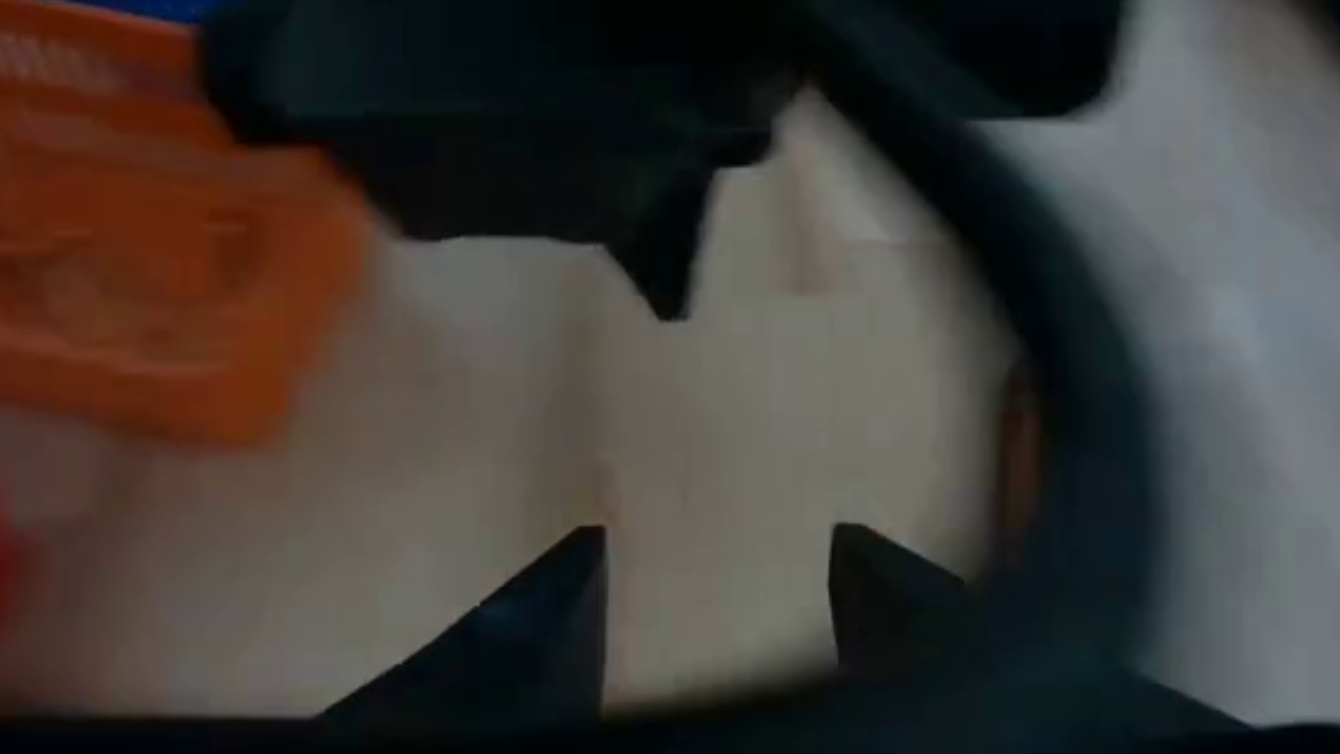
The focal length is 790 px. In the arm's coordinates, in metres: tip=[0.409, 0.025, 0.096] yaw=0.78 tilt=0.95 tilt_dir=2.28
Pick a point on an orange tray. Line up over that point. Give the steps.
Orange tray: pixel (115, 260)
Going straight down, the gripper lands at: (645, 729)
Gap right in the image ≈ -0.170 m
Gap up in the image ≈ 0.136 m
Image right, in the arm's axes = (cos(yaw), sin(yaw)) = (cos(0.78), sin(0.78)) = (0.711, 0.703)
Image up, in the arm's axes = (-sin(yaw), cos(yaw)) = (-0.703, 0.711)
Move = gap right * image right + gap up * image up = -0.170 * (0.711, 0.703) + 0.136 * (-0.703, 0.711) = (-0.216, -0.023) m
New position = tip + move = (0.409, 0.025) + (-0.216, -0.023) = (0.193, 0.002) m
Length of the move = sqrt((-0.216)^2 + (-0.023)^2) = 0.217 m
Lined up before moving (within 0.02 m)? 0.217 >= 0.02, so no
